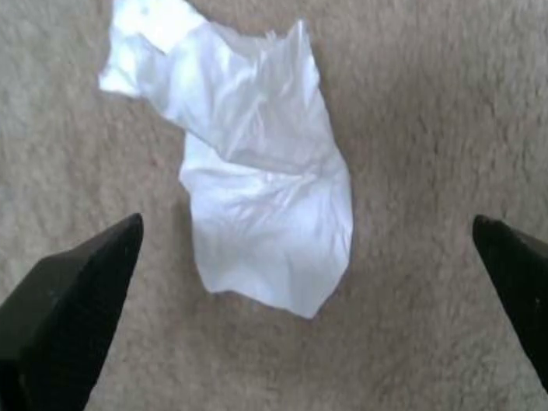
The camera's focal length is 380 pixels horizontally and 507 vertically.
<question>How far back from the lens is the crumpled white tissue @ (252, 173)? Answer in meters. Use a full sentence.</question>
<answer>In this image, the depth of the crumpled white tissue @ (252, 173) is roughly 0.132 m.</answer>
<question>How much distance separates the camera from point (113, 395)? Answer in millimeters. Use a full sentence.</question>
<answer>The range from the camera to point (113, 395) is 139 mm.</answer>
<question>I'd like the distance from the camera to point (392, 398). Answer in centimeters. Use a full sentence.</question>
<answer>Point (392, 398) appears at a camera distance of 13.7 cm.</answer>
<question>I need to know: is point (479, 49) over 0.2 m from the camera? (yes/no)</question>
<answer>no</answer>
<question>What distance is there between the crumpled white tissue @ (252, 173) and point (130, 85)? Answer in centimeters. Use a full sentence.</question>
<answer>The Euclidean distance from the crumpled white tissue @ (252, 173) to point (130, 85) measures 4.8 cm.</answer>
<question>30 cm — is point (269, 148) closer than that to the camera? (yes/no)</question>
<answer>yes</answer>
